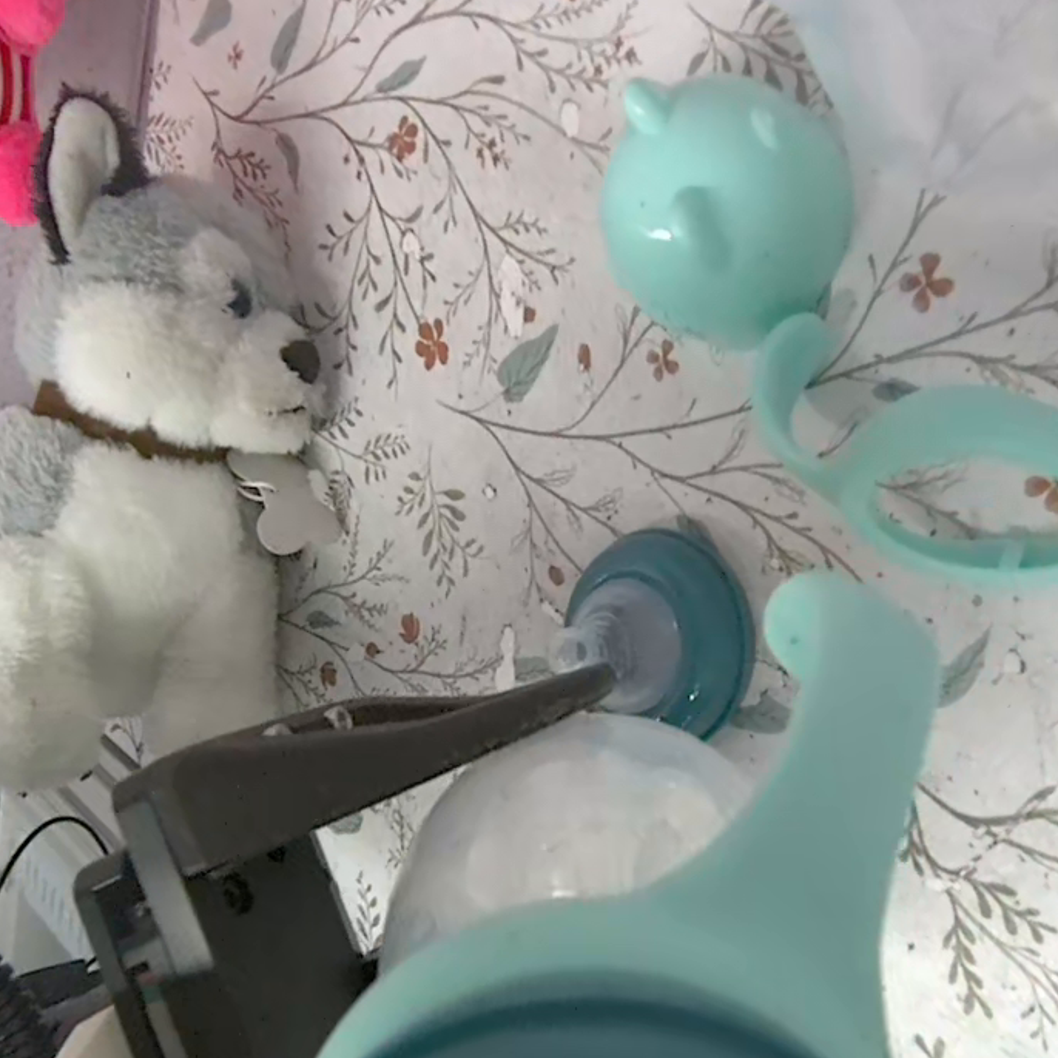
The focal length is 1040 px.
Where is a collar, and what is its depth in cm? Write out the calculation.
Location: (47, 397)
Endpoints: (36, 396), (211, 464)
Span in the image = √((211 - 36)² + (464 - 396)²) = 188 px
True span ≈ 7.0 cm
Depth = focal length · true span / span in the image = 1040 · 7.0 / 188 = 38.7 cm
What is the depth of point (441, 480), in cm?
40.3
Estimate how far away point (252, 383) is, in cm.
40.5
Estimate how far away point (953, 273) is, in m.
0.28
